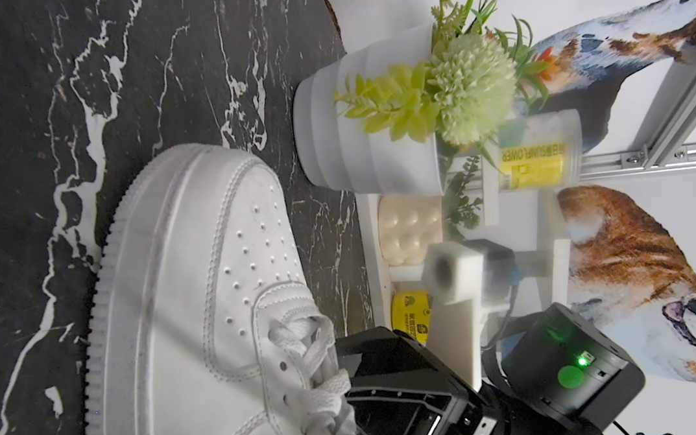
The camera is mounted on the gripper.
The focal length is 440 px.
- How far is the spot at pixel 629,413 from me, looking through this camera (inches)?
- 28.3 in.
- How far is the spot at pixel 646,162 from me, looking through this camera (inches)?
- 31.3 in.
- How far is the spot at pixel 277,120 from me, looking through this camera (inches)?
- 13.6 in.
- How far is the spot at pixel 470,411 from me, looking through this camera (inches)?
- 11.0 in.
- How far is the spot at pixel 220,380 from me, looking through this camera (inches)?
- 6.1 in.
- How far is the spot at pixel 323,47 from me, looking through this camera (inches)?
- 18.5 in.
